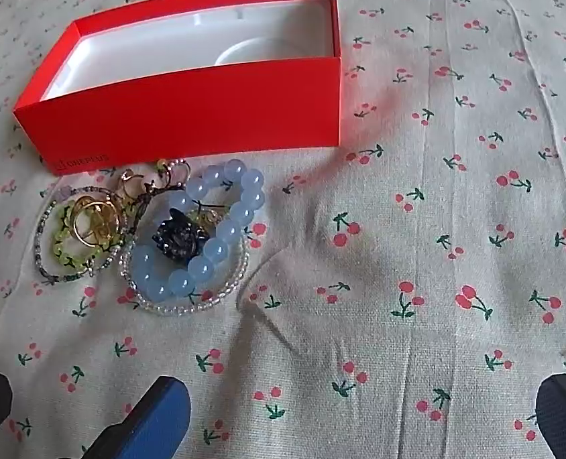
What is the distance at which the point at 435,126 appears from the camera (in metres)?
0.21

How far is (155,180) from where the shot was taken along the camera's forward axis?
0.22m

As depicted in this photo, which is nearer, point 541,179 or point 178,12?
point 541,179

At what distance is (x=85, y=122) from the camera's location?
20.0 centimetres

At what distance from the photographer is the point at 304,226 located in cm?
19.5

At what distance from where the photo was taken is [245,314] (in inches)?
6.64

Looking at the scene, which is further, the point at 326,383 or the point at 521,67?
the point at 521,67

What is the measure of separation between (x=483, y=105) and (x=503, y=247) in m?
0.10

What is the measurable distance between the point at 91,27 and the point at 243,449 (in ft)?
0.89

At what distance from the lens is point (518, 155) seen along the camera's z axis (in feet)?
0.64

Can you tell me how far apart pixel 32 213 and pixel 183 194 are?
0.347 feet

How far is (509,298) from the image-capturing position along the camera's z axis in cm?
15.5

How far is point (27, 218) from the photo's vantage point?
0.722 feet

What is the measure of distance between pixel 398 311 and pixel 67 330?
154 mm

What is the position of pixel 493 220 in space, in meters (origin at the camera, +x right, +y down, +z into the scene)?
(0.100, -0.006, 0.179)

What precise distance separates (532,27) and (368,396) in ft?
0.97

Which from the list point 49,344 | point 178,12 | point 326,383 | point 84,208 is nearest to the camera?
point 326,383

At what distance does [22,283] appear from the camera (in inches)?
7.69

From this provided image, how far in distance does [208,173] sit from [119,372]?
0.354 feet

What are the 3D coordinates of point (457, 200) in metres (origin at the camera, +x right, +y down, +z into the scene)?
(0.084, -0.015, 0.187)

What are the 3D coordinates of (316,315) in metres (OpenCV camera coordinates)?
(0.013, 0.034, 0.161)

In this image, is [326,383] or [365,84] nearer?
[326,383]

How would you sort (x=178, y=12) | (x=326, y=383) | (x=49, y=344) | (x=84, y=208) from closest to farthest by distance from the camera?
(x=326, y=383), (x=49, y=344), (x=84, y=208), (x=178, y=12)
